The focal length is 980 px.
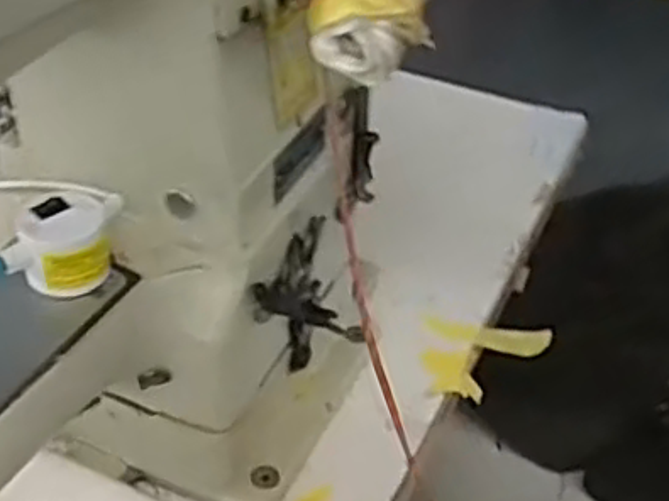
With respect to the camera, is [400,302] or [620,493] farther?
[620,493]

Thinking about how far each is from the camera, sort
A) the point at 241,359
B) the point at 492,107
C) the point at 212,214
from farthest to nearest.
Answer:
the point at 492,107
the point at 241,359
the point at 212,214

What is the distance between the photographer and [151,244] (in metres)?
0.439

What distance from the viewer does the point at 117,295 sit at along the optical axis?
0.416 meters

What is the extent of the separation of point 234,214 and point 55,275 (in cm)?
8.0

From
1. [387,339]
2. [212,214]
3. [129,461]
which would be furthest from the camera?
[387,339]

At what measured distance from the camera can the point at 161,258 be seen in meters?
0.439

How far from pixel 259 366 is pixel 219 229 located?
10.2 cm

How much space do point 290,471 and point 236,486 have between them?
0.036m

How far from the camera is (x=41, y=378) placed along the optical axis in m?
0.381

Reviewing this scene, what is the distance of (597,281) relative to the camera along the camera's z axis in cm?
78.5

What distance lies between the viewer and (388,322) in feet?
2.065

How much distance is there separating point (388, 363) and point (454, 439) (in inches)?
9.18

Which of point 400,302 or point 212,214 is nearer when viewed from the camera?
point 212,214

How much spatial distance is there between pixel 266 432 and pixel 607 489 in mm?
337

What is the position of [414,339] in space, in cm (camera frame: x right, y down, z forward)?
(5.0, 5.6, 62.3)

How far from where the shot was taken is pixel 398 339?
2.033 ft

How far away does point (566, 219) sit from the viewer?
0.818 meters

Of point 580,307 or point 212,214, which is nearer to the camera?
point 212,214

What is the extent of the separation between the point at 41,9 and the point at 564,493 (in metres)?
0.611

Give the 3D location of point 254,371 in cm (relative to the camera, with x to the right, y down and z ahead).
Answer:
(-4.1, 6.2, 50.2)

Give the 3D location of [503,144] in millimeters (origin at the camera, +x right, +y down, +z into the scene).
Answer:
(134, -84, 790)

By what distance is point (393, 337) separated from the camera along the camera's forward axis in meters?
0.620
